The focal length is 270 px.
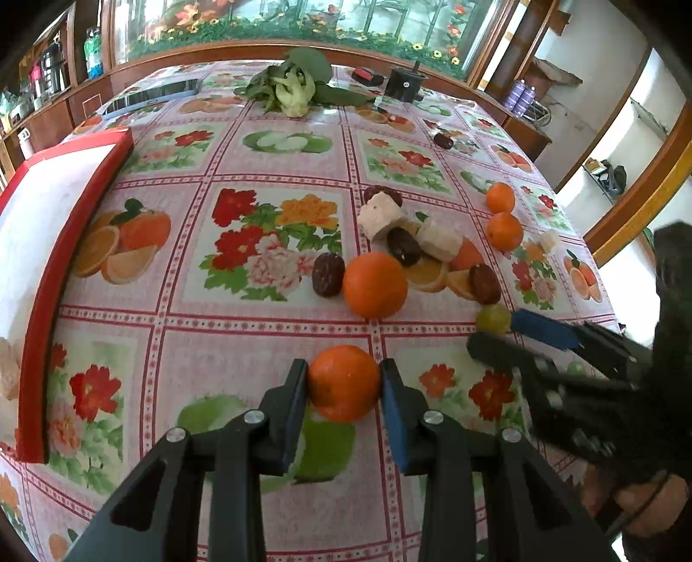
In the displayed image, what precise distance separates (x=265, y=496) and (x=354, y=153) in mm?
273

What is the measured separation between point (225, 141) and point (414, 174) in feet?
0.621

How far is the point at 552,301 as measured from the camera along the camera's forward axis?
203 millimetres

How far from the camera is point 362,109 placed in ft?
0.990

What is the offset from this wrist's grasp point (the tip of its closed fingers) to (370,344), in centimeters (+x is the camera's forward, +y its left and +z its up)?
(1.2, -1.5, 0.9)

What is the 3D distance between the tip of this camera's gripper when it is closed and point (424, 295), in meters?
0.075

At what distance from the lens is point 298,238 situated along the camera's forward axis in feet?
0.547

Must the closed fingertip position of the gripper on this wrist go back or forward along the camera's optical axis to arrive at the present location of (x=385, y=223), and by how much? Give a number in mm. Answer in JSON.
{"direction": "forward", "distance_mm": 28}

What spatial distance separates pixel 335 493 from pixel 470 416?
0.089 m

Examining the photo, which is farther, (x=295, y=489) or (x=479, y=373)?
(x=479, y=373)

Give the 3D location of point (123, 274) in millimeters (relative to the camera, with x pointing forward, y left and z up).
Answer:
(126, 138, 15)

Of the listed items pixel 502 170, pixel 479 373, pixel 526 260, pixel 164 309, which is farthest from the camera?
pixel 502 170

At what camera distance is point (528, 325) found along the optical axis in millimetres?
158

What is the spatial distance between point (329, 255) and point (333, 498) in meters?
0.127

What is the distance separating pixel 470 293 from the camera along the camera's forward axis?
0.179 m

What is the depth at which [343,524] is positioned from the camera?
92 millimetres

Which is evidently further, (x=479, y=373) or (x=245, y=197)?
(x=245, y=197)

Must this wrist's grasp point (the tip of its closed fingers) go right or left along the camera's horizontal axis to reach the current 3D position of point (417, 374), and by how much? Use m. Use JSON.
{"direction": "right", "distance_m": 0.042}

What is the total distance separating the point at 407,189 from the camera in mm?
221

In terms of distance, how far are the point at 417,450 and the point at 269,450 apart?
43mm

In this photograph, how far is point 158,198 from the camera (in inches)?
6.27

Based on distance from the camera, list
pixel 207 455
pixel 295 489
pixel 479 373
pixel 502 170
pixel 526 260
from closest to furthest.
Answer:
1. pixel 207 455
2. pixel 295 489
3. pixel 479 373
4. pixel 526 260
5. pixel 502 170

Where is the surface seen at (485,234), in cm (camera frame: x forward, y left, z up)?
(22.0, -13.5, 6.0)

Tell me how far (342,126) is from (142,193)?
0.721ft

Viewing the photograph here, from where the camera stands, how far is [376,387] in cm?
10.7

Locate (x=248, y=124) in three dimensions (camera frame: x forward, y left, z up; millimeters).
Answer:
(227, 100, 185)
